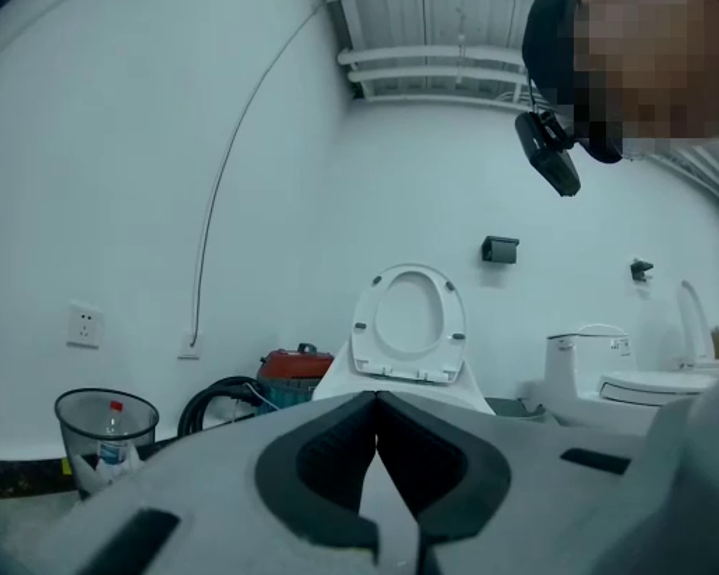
Q1. Quick one: depth of the spot at (386,138)? In inches, please.
A1. 55.8 inches

Q2. How far off is the spot at (528,165) from the spot at (482,169)? In inches, please.
A2. 15.0 inches

Q3. Depth to the spot at (501,267), please. In inches, please.
A3. 39.1 inches

Q4. Which is more close to camera, the spot at (284,402) or the spot at (335,243)?
A4. the spot at (284,402)

Q5. How far is the spot at (528,165) from me, looking through this camera? In inches, please.
A5. 43.7 inches

Q6. The spot at (284,402) to the spot at (369,172), how far? In inches, please.
A6. 55.6 inches

Q7. need distance the spot at (335,243) to the spot at (386,138)
In inches, please.
A7. 37.6 inches

